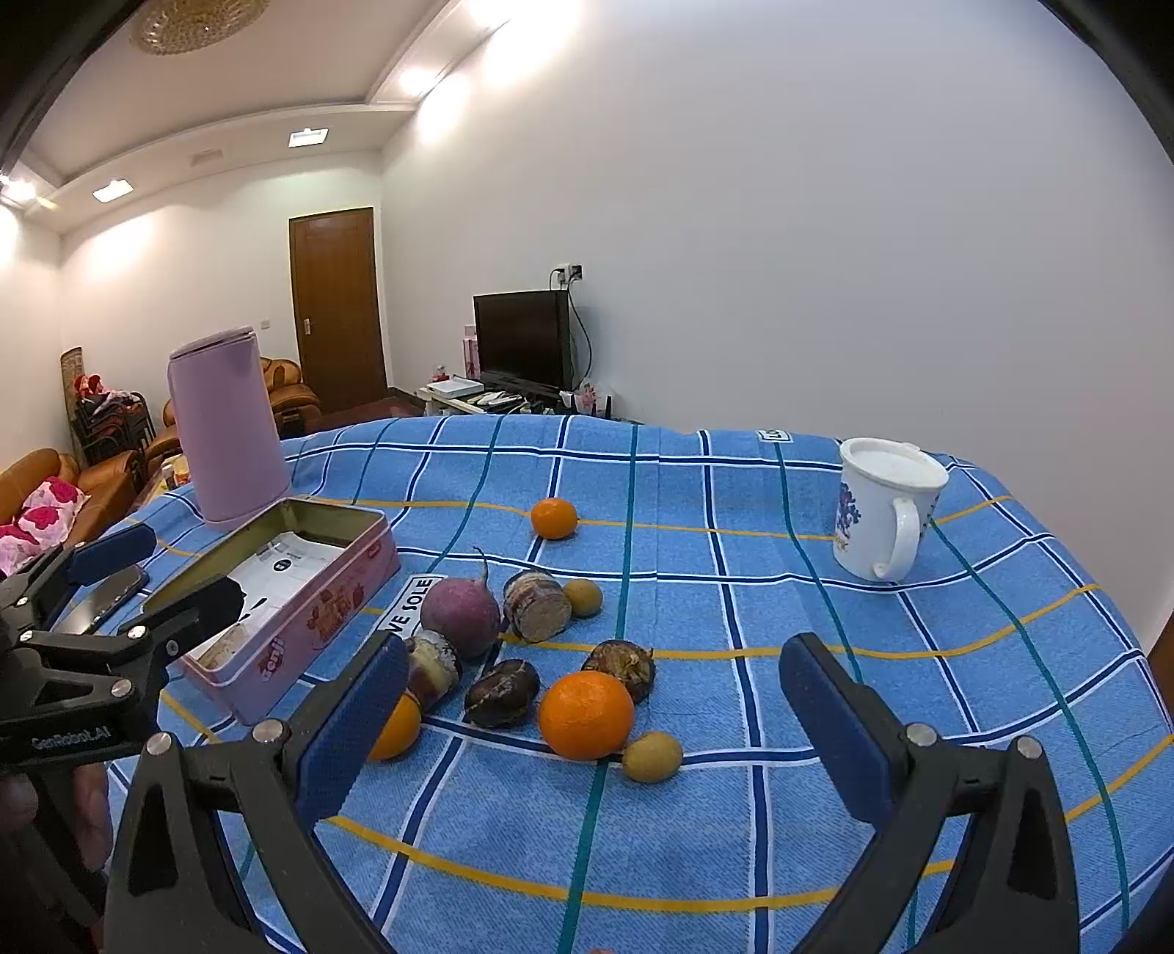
Calling sorted(objects, key=lambda o: o.y) on pixel coordinates with y pointing down, which is last, the white mug @ <885, 507> or the large orange @ <586, 714>?
Answer: the large orange
Is the arm less likely to bump nearby things while moving the small yellow-brown fruit @ <652, 756> than while moving the white mug @ <885, 507>?
Answer: yes
If the arm must approach the white mug @ <885, 507> from the side without crossing over the large orange @ <586, 714> in the image, should it come from the right or left?
Answer: right
If the image is rotated 180 degrees, which side of the purple round root @ <459, 617> does the small yellow-brown fruit @ <652, 756> end up on: left or right?
Answer: left
A person stands in front of the camera, facing it. Which of their hands, left or right, is nearer to the white mug @ <885, 507>?
Answer: left
Scanned at equal distance, which of the small yellow-brown fruit @ <652, 756> or the white mug @ <885, 507> would fill fewer pixels of a time-of-flight sensor's image?
Answer: the small yellow-brown fruit
